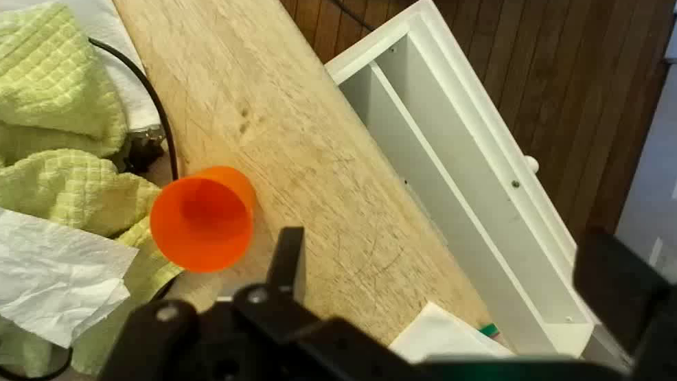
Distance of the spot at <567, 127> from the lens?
148.5cm.
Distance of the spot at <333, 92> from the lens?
43.9cm.
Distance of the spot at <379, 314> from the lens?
50.0cm.
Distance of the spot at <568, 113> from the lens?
147.4cm.
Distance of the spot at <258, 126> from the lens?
44.4cm.
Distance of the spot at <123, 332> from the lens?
10.3cm.
